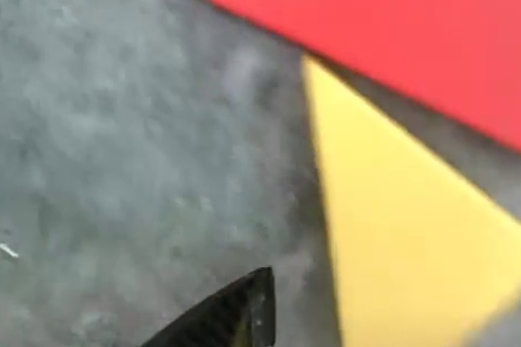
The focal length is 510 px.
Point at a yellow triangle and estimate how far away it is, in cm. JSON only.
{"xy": [412, 250], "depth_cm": 11.8}
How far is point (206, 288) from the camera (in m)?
0.137
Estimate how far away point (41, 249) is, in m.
0.131
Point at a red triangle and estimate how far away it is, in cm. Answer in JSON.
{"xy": [412, 26], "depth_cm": 10.6}
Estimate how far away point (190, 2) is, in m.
0.109
